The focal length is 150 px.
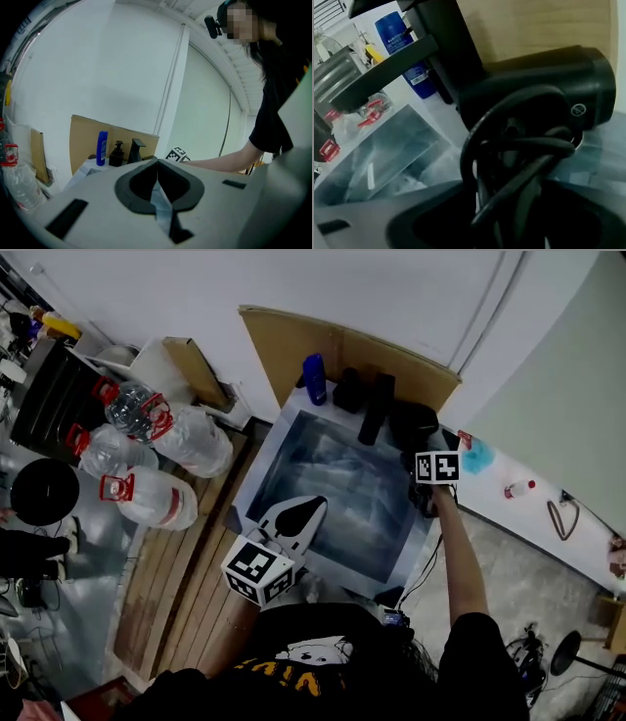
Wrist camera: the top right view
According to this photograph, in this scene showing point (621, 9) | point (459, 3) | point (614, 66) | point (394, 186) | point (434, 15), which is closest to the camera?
point (621, 9)

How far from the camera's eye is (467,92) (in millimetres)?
123

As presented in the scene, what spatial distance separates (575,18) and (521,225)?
0.165m

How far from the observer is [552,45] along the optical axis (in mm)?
127

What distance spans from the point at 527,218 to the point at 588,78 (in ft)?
0.347

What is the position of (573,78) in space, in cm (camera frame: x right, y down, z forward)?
(7.4, -3.3, 9.0)

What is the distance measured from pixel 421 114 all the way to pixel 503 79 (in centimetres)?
21.2

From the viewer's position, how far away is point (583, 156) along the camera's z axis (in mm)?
102

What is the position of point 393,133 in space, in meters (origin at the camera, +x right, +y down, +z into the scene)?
(-0.184, 0.023, 0.367)

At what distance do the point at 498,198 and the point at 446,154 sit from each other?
1.028 ft

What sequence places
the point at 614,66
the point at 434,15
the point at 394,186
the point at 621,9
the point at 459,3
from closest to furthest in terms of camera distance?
the point at 621,9, the point at 614,66, the point at 434,15, the point at 459,3, the point at 394,186

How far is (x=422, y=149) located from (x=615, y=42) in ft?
1.468

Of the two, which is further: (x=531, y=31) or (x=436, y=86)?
(x=436, y=86)

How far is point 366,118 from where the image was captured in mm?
800

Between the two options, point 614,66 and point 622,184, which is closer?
point 622,184

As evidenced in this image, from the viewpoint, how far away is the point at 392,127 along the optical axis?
0.362 m

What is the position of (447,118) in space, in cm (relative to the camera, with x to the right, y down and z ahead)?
(-3.4, -1.0, 23.3)

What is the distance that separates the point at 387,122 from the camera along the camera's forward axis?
0.350 m

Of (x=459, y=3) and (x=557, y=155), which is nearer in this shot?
(x=557, y=155)

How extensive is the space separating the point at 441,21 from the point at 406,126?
0.296 meters

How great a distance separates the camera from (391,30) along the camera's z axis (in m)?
0.248

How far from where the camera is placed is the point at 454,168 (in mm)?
340

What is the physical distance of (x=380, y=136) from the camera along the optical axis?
351 millimetres
